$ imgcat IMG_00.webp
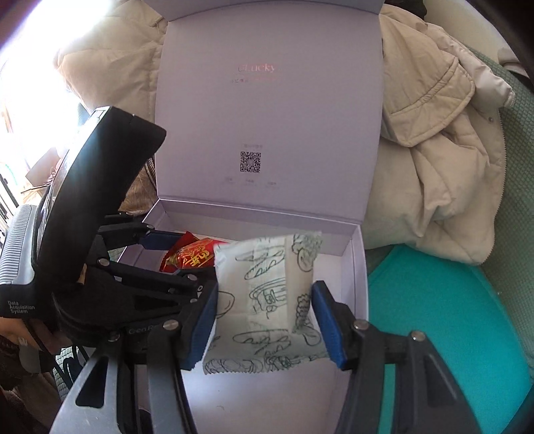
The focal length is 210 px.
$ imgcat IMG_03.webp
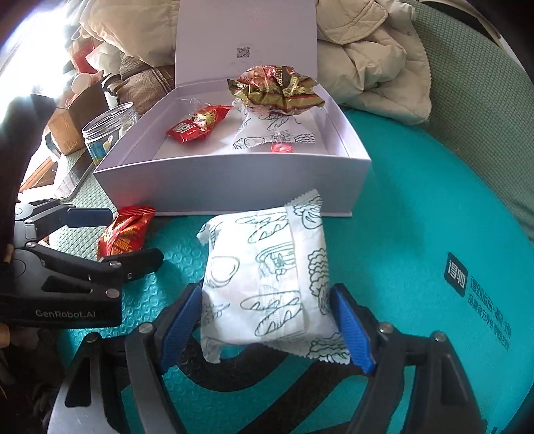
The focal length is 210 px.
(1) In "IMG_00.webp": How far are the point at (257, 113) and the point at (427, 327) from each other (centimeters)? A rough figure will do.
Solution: 29 centimeters
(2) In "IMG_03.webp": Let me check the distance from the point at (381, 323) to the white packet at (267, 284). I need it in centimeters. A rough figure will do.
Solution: 6 centimeters
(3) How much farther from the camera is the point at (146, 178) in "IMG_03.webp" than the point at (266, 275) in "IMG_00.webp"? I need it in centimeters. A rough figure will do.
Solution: 3 centimeters
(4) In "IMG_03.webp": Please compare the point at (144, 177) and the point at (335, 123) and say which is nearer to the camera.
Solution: The point at (144, 177)
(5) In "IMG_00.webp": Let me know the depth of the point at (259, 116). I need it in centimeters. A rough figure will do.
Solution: 16 centimeters
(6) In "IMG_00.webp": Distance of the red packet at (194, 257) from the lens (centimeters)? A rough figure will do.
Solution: 17 centimeters
